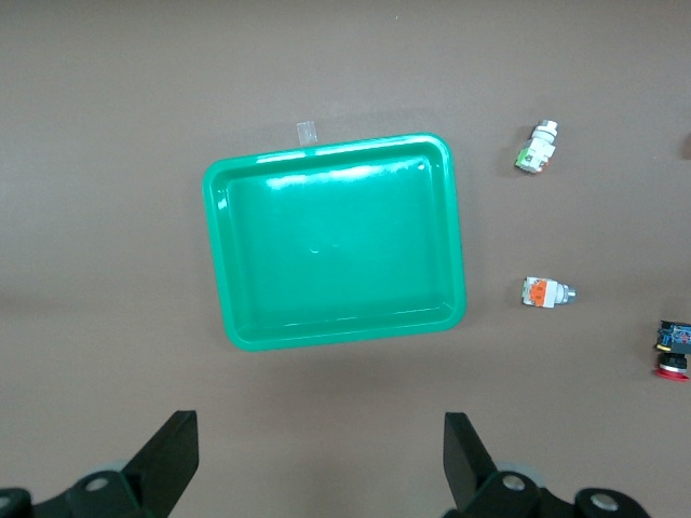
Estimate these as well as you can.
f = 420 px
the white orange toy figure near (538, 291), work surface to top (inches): 1.1
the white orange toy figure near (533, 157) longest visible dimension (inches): 2.8
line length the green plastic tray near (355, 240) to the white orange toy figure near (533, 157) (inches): 10.3
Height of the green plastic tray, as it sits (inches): 1.4
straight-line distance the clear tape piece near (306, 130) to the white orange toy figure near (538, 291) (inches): 15.2
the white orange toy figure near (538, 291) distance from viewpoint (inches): 22.3
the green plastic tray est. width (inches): 13.0
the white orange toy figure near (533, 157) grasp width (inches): 1.4
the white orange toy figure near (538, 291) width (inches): 1.6
